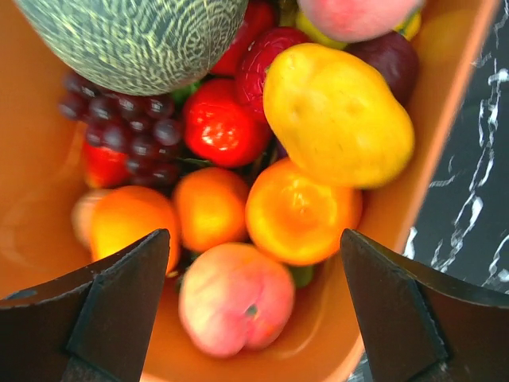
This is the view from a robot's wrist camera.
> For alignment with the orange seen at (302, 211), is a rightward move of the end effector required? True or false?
true
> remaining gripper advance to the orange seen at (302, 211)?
Estimated 4.6 cm.
